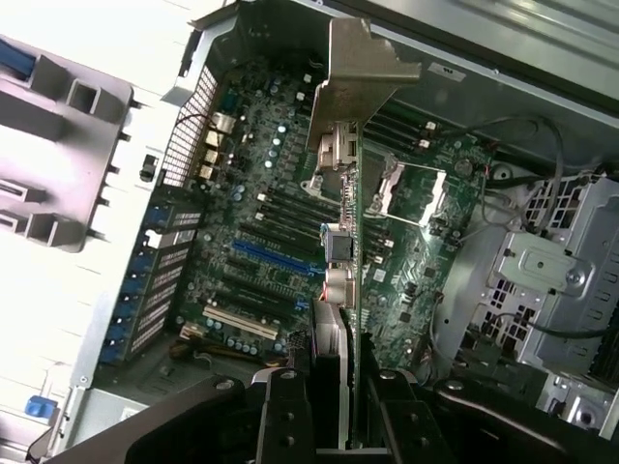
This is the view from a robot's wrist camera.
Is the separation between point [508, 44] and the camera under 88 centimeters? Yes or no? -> yes
